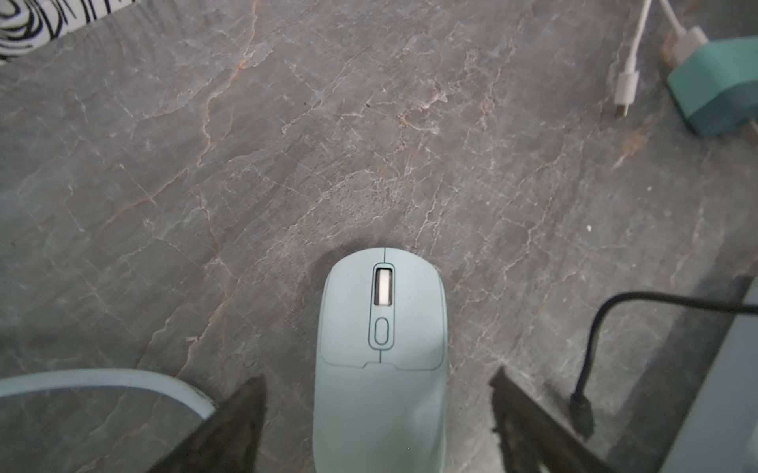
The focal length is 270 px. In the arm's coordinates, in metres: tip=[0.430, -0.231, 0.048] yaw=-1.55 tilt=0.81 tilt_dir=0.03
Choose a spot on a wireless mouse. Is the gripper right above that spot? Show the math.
Wireless mouse: at (380, 401)
Going straight down, the gripper lands at: (377, 384)
Gap right in the image ~ 0.002 m
Gap up in the image ~ -0.006 m
Image right, in the arm's axes = (cos(yaw), sin(yaw)) = (cos(-1.55), sin(-1.55)) = (0.021, -1.000)
Image up, in the arm's axes = (-sin(yaw), cos(yaw)) = (1.000, 0.021)
Move = gap right * image right + gap up * image up = 0.002 * (0.021, -1.000) + (-0.006) * (1.000, 0.021) = (-0.006, -0.002) m
Target = tip + move = (0.430, -0.231) + (-0.006, -0.002) = (0.424, -0.233) m
Distance to move = sqrt((-0.006)**2 + (-0.002)**2) = 0.006 m
Lined up (within 0.02 m)? 0.006 < 0.02, so yes
